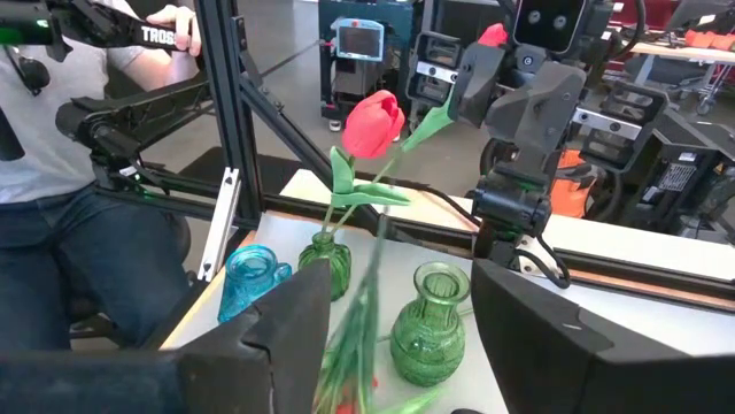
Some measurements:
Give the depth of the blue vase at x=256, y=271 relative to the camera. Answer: ~338 mm
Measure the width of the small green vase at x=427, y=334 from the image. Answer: ~63 mm
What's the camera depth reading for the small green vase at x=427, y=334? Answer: ~343 mm
